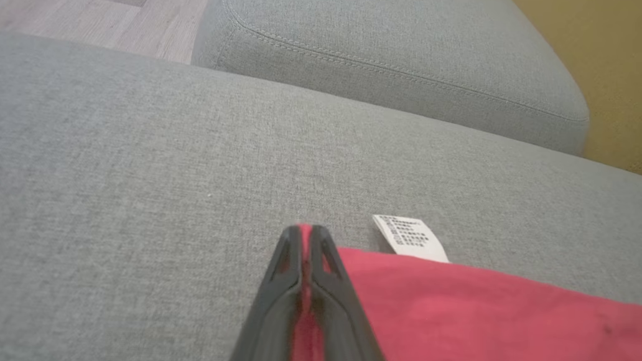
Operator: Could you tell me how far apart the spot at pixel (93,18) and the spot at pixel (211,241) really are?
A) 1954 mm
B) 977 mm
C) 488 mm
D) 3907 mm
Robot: B)
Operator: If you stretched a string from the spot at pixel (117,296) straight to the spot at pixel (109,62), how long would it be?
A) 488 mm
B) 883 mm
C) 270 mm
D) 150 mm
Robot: D)
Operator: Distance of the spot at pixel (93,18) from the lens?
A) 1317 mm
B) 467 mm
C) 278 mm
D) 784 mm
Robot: D)
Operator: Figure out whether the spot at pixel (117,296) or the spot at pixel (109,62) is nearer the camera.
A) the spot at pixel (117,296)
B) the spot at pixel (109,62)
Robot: A)
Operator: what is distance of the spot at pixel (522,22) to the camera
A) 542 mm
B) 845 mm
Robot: A)
